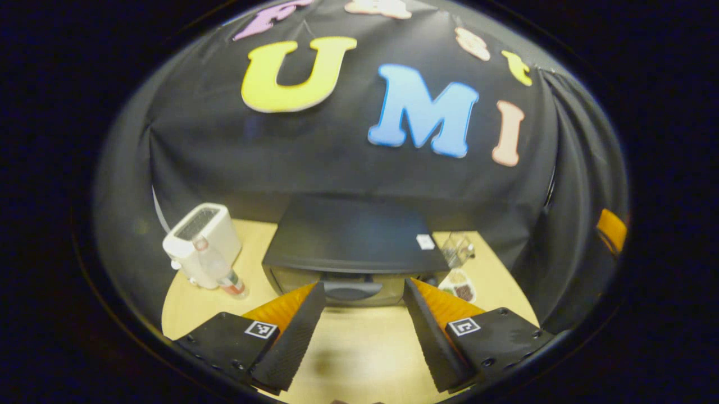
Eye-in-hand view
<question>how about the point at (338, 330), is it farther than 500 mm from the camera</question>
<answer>No</answer>
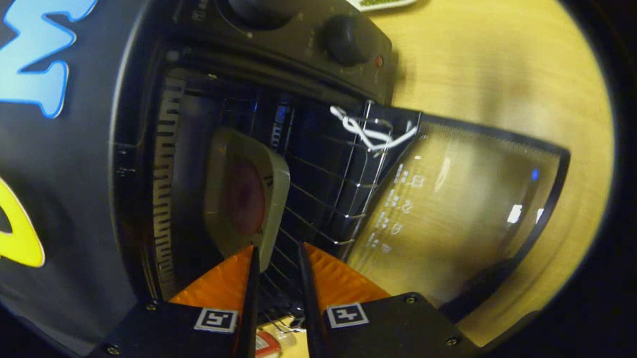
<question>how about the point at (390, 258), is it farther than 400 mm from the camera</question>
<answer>No</answer>
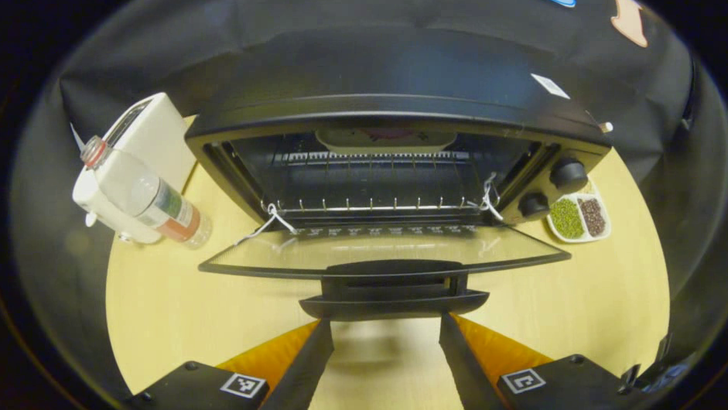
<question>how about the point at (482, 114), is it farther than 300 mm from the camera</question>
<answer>No</answer>
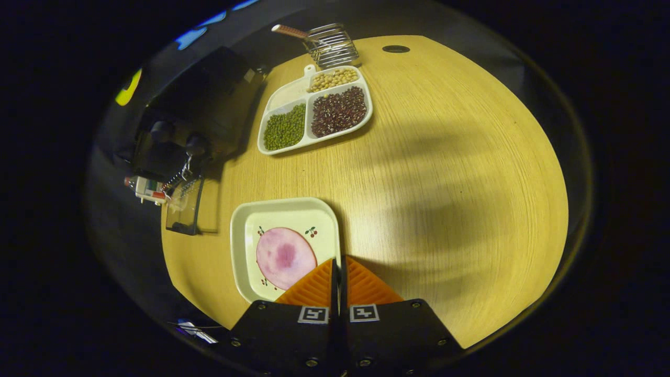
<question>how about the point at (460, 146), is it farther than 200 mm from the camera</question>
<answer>No</answer>
